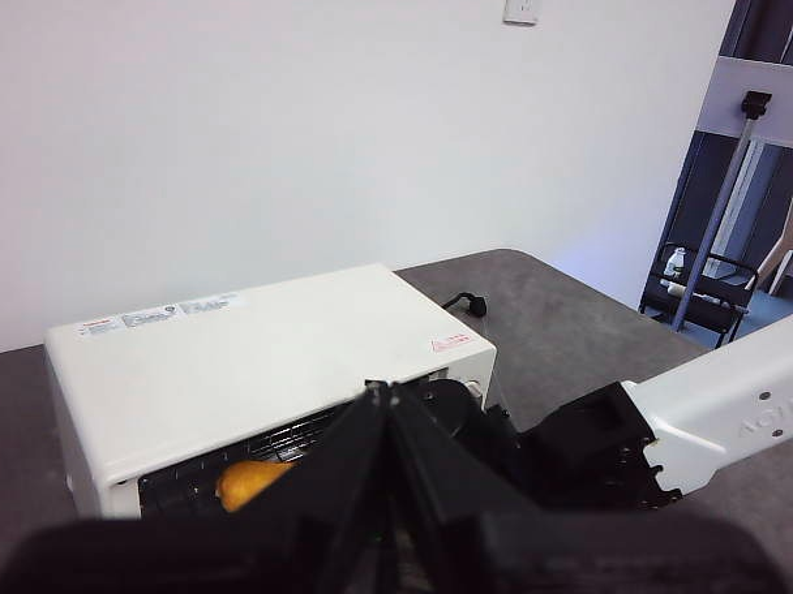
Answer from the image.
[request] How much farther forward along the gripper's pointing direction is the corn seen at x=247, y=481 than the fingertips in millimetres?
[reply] around 273 mm
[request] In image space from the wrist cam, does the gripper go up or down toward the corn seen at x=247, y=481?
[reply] down
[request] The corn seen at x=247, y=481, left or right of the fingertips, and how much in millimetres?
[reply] left: 109 mm
